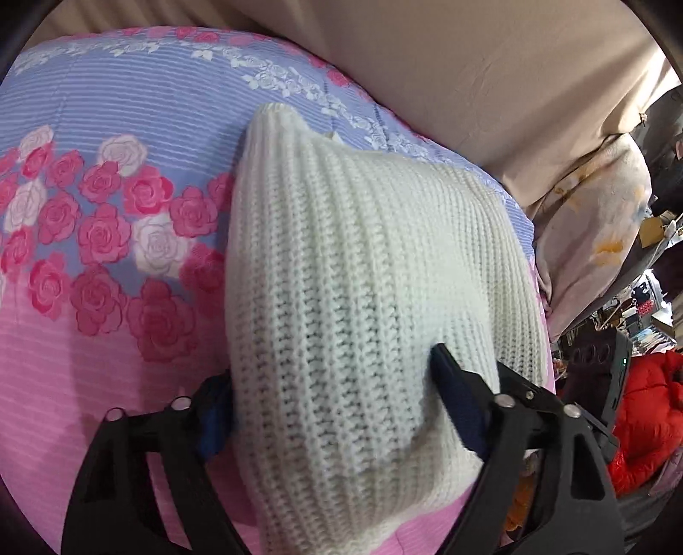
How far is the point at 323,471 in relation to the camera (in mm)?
72

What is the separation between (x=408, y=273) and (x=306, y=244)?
0.04 meters

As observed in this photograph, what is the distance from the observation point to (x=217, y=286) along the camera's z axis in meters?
0.12

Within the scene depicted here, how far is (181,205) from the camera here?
0.12 meters

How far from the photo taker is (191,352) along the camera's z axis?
0.10 meters

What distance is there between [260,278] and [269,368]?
34 mm

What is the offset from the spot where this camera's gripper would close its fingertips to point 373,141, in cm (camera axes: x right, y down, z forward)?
(3.4, -17.9, 11.3)

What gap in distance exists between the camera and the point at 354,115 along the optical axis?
236 mm

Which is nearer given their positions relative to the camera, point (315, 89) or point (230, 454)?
point (230, 454)

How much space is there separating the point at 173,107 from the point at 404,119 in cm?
32.2

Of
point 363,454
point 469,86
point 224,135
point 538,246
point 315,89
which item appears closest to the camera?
point 363,454

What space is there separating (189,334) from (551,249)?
675mm

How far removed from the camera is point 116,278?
8.6 cm

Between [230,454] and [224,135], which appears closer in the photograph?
[230,454]

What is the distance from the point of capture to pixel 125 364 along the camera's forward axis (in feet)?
0.26

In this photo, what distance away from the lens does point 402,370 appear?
93 millimetres

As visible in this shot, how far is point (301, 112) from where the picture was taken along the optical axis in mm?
186

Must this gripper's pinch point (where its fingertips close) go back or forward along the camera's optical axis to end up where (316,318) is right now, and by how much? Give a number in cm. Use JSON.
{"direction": "back", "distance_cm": 4.1}

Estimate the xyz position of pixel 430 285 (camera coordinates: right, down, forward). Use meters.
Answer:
(0.040, 0.002, 0.112)

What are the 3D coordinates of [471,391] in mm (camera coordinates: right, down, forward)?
(44, 38, 76)

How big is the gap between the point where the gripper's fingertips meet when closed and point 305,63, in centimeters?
28.2

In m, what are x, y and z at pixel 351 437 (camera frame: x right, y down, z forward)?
(0.003, 0.053, 0.078)

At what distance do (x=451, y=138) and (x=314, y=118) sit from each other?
0.909 ft

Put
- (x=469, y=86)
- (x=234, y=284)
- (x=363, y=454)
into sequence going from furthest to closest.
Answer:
(x=469, y=86) > (x=234, y=284) > (x=363, y=454)

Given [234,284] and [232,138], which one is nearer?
[234,284]

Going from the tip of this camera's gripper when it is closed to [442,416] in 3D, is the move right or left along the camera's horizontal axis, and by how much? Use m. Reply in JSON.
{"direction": "right", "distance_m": 0.041}

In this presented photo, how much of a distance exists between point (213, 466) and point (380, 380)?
0.09 meters
